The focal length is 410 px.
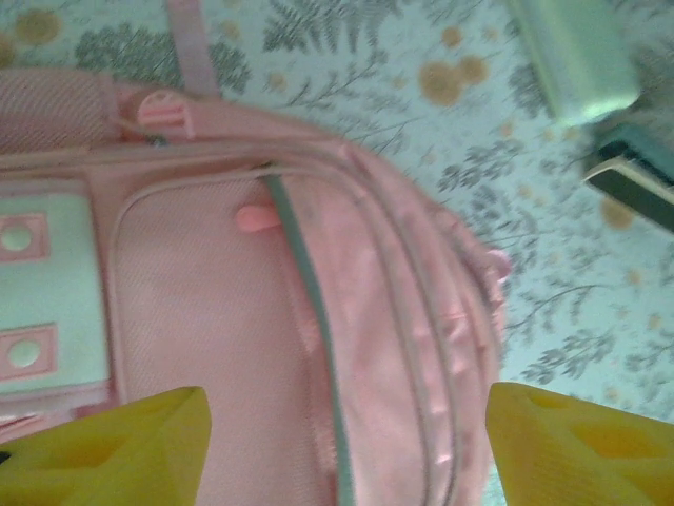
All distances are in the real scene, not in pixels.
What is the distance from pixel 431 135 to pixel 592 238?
0.621ft

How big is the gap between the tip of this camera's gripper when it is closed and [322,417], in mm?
126

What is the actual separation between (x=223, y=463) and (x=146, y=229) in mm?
128

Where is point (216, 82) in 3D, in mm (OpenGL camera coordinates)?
(-102, 140, -334)

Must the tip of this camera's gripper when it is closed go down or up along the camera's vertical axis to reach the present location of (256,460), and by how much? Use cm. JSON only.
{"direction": "down", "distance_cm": 7.3}

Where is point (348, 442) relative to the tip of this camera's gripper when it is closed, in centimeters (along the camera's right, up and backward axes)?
(0.2, -6.0, -11.1)

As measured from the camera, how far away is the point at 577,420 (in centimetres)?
7.1

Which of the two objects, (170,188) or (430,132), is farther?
(430,132)

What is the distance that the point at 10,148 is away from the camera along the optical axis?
0.209m

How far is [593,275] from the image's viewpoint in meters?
0.390

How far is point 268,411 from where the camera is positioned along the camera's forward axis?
215mm

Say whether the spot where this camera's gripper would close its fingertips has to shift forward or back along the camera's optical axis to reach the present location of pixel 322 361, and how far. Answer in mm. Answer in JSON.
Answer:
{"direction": "forward", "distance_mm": 124}

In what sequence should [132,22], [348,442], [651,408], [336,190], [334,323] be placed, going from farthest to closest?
[651,408] > [132,22] > [336,190] > [334,323] > [348,442]

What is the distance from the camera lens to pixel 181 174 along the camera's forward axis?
22.8cm

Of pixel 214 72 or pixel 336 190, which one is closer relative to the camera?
pixel 336 190

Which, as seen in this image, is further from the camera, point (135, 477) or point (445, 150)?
point (445, 150)

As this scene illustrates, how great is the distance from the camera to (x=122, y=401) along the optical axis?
7.96 inches

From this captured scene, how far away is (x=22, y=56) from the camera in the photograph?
302 mm

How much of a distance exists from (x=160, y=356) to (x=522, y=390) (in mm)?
185

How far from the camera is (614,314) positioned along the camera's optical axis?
1.272ft

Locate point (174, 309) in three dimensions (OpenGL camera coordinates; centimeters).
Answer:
(-8.5, -2.9, -20.9)

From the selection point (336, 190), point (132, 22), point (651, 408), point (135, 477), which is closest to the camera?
point (135, 477)

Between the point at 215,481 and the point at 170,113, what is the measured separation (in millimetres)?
201

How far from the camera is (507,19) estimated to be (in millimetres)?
420

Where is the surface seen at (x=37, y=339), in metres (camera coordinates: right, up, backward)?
(-0.145, -0.041, -0.194)

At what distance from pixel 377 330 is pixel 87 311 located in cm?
15.1

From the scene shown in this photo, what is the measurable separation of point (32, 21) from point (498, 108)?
400mm
